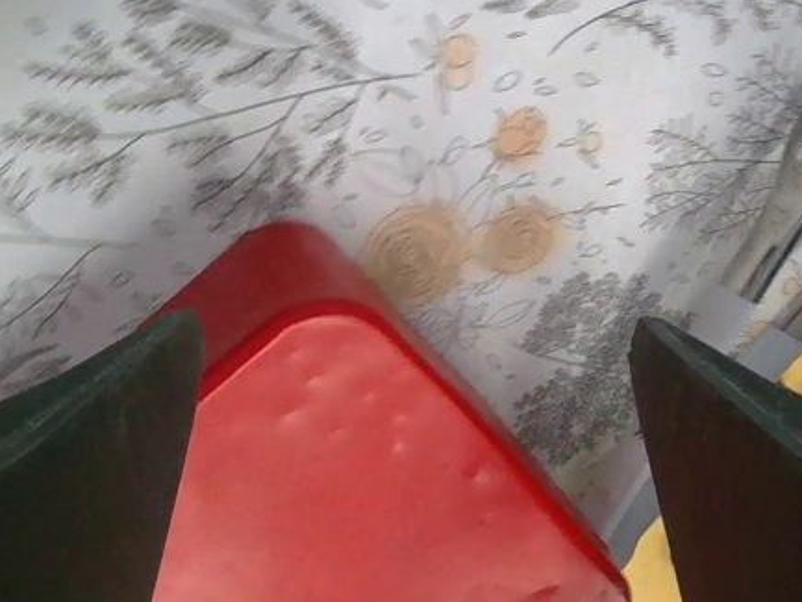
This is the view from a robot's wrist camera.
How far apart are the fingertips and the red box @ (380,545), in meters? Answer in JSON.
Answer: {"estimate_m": 0.112}
